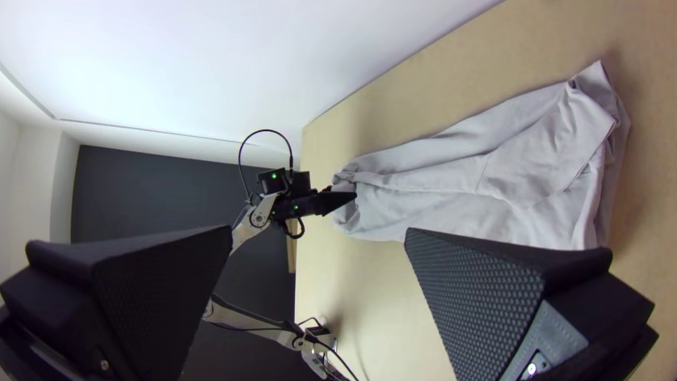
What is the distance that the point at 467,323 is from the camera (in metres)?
0.069

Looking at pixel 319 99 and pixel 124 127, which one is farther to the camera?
pixel 124 127

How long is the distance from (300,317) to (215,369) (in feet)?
3.652

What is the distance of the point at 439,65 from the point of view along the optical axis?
441 millimetres

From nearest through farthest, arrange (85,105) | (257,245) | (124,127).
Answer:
(85,105) < (124,127) < (257,245)

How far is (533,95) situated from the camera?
0.285 meters

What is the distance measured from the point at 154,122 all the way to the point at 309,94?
0.704 m

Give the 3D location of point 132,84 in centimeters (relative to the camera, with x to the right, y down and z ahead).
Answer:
(-60.9, -30.1, 60.9)

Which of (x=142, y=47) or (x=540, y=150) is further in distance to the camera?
(x=142, y=47)

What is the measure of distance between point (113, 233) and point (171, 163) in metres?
0.629

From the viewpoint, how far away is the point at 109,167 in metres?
1.352

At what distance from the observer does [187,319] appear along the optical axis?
0.070m

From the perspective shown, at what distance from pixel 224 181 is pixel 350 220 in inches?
52.37

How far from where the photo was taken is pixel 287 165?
1734 mm

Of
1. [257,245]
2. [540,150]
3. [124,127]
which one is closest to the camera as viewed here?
[540,150]

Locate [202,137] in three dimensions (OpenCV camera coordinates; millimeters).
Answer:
(-630, -239, 1163)

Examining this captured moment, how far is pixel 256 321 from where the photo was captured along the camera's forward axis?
0.599 meters

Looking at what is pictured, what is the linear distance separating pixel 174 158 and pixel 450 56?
1726mm

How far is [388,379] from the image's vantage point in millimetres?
482

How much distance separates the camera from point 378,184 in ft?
1.915

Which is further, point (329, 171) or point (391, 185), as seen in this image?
point (329, 171)

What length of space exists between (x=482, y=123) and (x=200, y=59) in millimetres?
602

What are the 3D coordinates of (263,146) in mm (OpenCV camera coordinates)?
(-352, -208, 1268)
